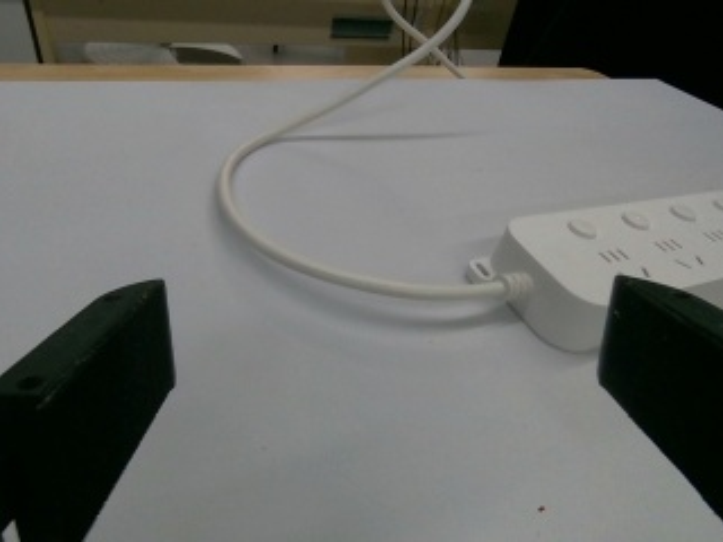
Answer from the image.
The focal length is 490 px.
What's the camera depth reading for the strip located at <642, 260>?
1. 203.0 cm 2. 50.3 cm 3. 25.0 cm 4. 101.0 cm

3

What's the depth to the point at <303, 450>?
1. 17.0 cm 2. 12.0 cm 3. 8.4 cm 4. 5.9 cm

1

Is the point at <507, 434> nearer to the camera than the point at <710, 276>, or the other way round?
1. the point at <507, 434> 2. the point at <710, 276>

1

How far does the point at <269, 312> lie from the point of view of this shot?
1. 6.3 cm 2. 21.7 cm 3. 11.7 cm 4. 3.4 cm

2

